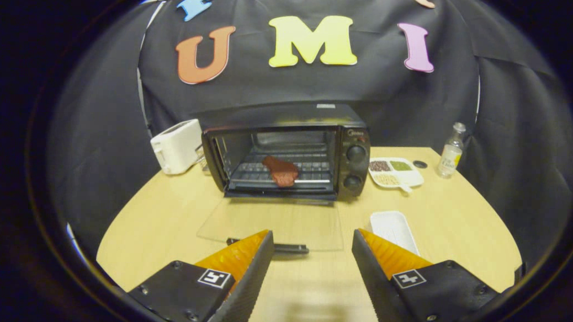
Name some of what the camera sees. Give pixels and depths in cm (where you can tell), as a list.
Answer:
- empty white tray [394, 230]: 25.3 cm
- white toaster [176, 145]: 53.8 cm
- black toaster oven [288, 151]: 55.3 cm
- small clear bottle [451, 151]
- divided plate [396, 172]: 44.2 cm
- dark handle [284, 247]: 25.6 cm

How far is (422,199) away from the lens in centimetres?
34.7

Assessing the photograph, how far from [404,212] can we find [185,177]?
0.669 m

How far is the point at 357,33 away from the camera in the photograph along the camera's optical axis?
505mm

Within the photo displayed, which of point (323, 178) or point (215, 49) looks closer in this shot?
point (323, 178)

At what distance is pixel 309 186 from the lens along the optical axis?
0.402 m

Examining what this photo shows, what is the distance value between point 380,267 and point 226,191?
412 mm

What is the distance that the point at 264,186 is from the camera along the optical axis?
42.2 cm

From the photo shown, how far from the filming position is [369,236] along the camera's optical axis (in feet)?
0.385

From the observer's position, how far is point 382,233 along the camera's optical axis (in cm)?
25.6

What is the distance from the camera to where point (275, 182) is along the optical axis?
0.411 meters

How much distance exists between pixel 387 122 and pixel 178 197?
0.844 meters

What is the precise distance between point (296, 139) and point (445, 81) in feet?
2.595

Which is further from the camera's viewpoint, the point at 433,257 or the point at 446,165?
the point at 446,165

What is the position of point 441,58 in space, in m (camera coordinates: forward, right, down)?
(0.435, 0.697, -0.585)

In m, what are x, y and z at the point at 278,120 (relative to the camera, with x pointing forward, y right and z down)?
(0.355, -0.018, -0.094)

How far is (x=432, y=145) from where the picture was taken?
0.658 meters

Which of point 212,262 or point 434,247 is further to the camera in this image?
point 434,247
